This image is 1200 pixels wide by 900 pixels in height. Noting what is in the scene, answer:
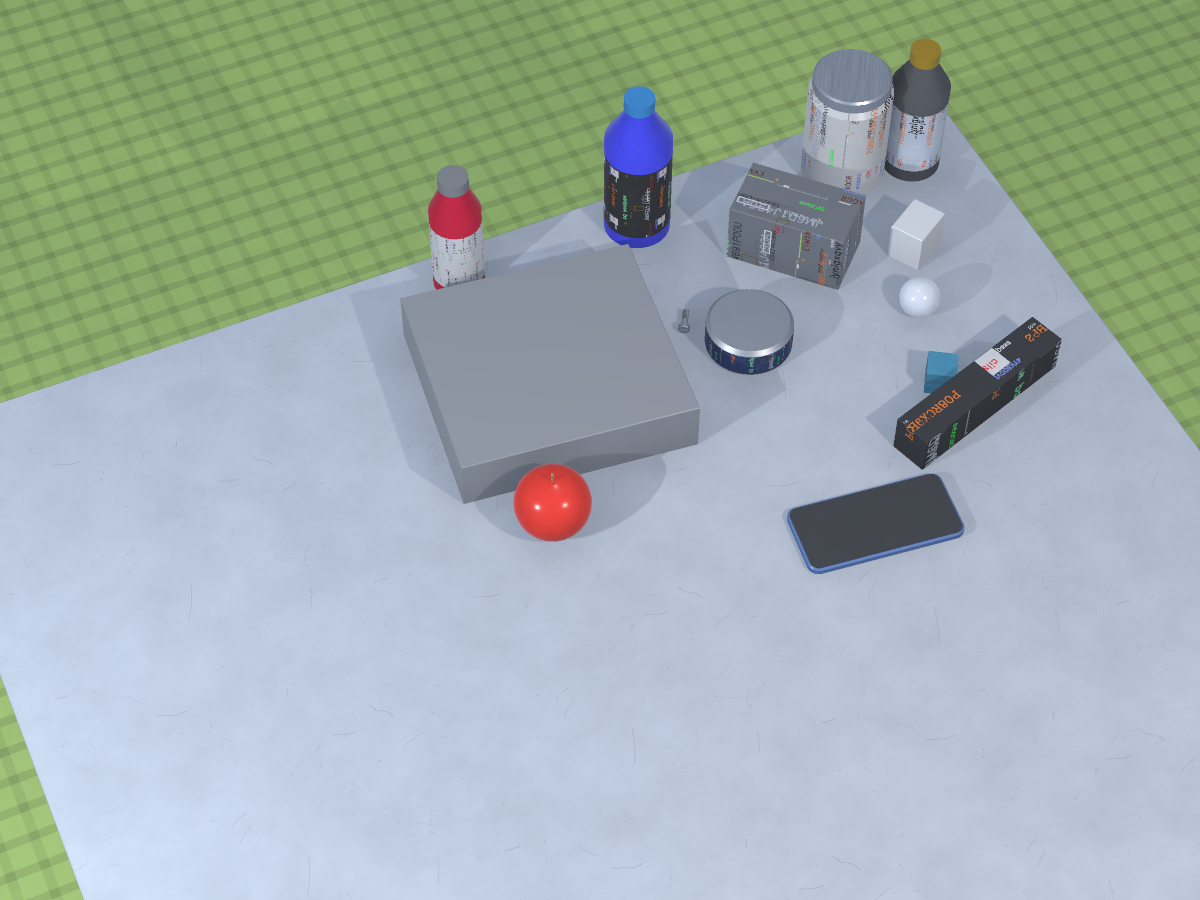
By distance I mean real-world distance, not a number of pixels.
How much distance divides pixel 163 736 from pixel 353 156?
4.885ft

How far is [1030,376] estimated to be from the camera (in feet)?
7.99

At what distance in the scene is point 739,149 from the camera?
356.2cm

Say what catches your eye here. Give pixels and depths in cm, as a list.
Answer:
- bottle (638, 172): 246.8 cm

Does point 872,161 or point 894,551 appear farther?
point 872,161

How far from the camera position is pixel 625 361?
7.860 feet

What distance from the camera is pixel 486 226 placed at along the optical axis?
347.4cm

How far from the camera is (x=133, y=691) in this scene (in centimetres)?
224.2

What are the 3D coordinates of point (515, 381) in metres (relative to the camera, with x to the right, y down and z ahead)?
(-0.079, -0.064, 2.381)

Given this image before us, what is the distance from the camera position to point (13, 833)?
2913 millimetres

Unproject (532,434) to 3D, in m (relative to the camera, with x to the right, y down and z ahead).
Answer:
(-0.062, -0.014, 2.343)

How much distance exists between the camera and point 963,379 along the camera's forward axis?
2401 millimetres

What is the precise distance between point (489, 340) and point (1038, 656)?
0.59 m

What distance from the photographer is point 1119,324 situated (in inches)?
132.79

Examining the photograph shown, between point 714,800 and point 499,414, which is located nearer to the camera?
point 714,800

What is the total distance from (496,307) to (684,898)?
2.031ft

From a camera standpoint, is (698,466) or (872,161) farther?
(872,161)

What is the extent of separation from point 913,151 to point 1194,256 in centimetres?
99.5
